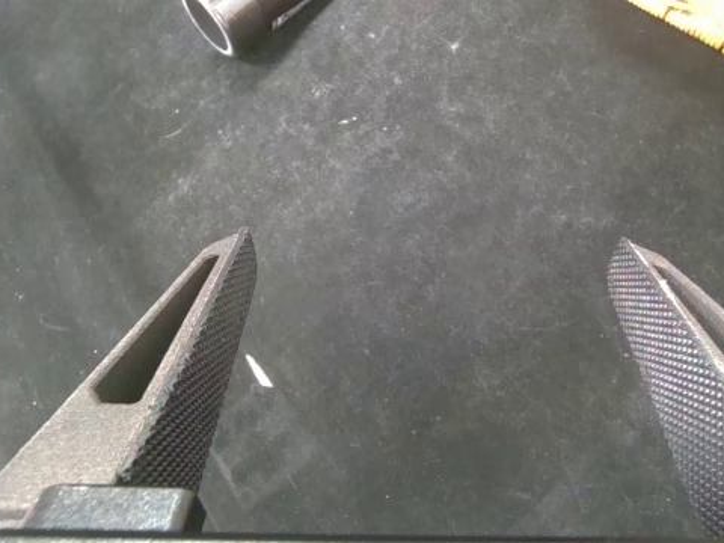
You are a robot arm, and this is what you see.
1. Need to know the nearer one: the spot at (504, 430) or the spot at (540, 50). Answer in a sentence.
For the spot at (504, 430) versus the spot at (540, 50), closer to the camera is the spot at (504, 430).
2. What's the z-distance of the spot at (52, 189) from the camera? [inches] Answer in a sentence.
The camera is separated from the spot at (52, 189) by 13.9 inches.
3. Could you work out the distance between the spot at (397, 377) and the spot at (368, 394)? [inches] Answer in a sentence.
A straight line from the spot at (397, 377) to the spot at (368, 394) would be 0.7 inches long.
